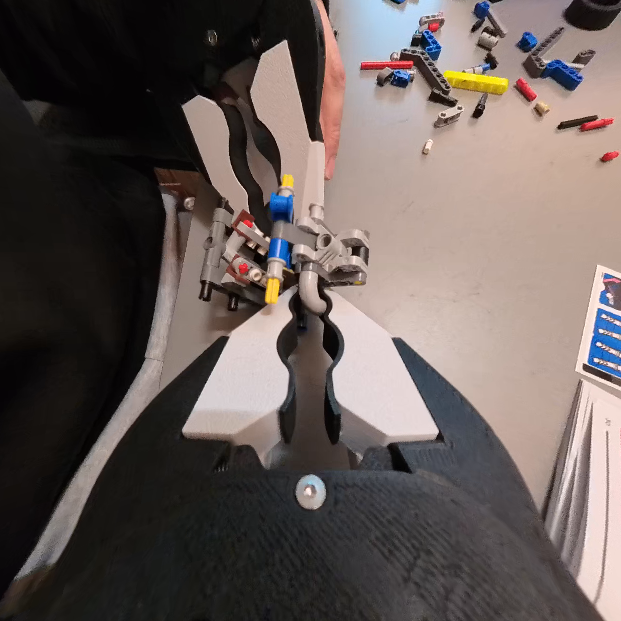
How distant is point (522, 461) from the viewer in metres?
0.14

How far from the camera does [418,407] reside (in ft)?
0.23

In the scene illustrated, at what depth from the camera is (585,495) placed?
5.00 inches

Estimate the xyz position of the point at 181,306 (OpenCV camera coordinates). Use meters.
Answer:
(-0.087, -0.003, 0.176)

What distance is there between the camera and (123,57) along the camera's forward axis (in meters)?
0.21

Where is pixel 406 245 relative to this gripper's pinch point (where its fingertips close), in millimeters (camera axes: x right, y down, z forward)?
(69, -32, 34)

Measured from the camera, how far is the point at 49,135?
10.73 inches

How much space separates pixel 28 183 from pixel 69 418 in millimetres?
143

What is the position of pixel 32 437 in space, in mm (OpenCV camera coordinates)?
(-158, 72, 148)

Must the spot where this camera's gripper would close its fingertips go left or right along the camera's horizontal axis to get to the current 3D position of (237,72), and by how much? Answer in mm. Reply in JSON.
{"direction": "left", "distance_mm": 39}

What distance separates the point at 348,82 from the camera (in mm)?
241

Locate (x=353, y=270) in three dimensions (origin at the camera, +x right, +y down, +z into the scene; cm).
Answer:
(2.1, -1.9, 12.5)

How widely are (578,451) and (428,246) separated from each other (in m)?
0.14

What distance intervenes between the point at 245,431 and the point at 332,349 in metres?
0.05

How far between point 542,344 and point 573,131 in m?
0.19

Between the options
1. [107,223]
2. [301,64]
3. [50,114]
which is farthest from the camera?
[50,114]

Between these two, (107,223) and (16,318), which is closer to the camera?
(16,318)

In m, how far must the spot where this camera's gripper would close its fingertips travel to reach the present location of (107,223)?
0.17

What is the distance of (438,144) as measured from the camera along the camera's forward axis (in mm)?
214

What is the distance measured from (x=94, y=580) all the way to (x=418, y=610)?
48mm

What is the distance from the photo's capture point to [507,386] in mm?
155

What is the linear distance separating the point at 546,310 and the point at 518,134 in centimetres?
15.3

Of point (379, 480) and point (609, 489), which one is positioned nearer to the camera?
point (379, 480)

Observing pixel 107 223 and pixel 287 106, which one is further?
pixel 107 223

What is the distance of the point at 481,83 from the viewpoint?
22.6cm

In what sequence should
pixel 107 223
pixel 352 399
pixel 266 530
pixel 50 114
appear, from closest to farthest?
pixel 266 530 < pixel 352 399 < pixel 107 223 < pixel 50 114

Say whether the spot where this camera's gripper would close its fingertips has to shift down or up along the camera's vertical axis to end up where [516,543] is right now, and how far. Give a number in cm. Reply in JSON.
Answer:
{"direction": "down", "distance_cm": 5.6}
